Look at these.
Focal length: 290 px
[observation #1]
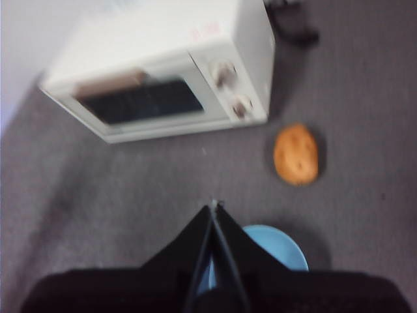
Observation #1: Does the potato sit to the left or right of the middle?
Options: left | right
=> right
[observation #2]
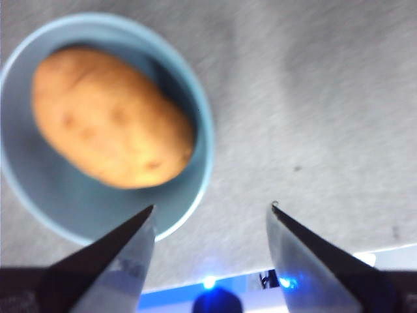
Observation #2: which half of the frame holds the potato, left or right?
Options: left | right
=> left
